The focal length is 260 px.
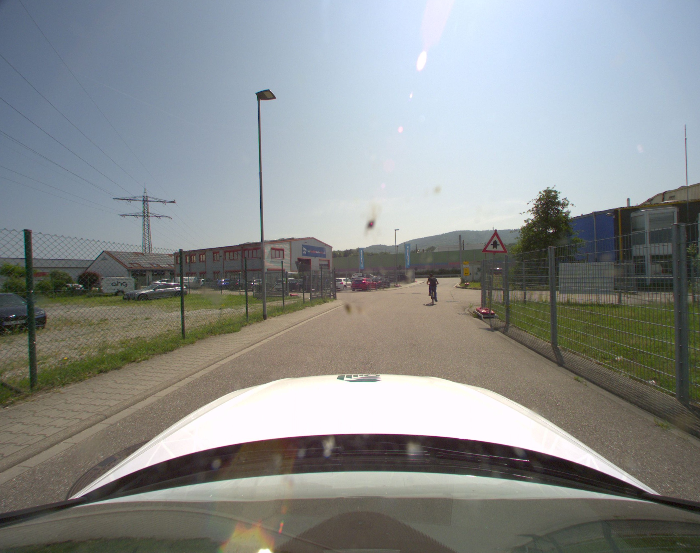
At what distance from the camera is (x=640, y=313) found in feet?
27.2

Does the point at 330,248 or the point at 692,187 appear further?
the point at 330,248

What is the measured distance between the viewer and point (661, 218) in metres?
23.8

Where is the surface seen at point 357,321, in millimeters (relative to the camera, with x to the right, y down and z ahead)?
(91, 1507, 8613)

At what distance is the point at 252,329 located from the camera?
7378mm

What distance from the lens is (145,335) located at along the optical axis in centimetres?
885

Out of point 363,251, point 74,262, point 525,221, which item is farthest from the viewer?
point 74,262

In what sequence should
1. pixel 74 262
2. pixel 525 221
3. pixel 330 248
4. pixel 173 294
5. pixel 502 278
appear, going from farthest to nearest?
1. pixel 74 262
2. pixel 330 248
3. pixel 525 221
4. pixel 173 294
5. pixel 502 278

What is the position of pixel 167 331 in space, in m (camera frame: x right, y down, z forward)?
(-6.64, 2.00, 9.30)

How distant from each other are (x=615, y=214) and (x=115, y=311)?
37260mm

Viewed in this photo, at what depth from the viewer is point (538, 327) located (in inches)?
285

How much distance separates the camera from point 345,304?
13675 mm

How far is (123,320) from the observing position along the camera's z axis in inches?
482

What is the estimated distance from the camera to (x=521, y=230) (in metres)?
27.7

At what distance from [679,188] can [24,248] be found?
42693 mm

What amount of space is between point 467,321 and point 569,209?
82.6 ft

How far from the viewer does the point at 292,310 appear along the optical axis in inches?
424

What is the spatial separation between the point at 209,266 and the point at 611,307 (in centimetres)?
4904

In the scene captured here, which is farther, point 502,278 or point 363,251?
point 363,251

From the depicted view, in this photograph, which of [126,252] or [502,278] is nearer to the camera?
[502,278]

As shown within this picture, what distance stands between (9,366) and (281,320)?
5.89 meters

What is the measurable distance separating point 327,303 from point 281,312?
438 cm

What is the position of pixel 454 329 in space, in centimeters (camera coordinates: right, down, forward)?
(281, 150, 738)
